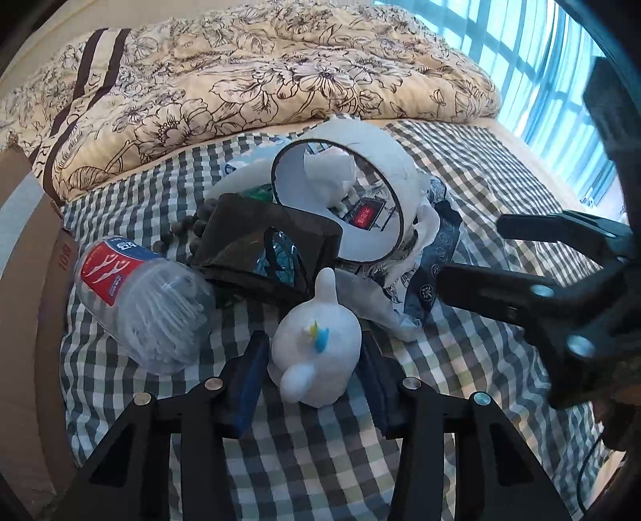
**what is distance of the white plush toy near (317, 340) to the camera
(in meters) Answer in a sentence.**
The scene depth at the white plush toy near (317, 340) is 0.087 m.

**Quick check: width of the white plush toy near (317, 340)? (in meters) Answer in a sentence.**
Edge to edge, the white plush toy near (317, 340) spans 0.035 m.

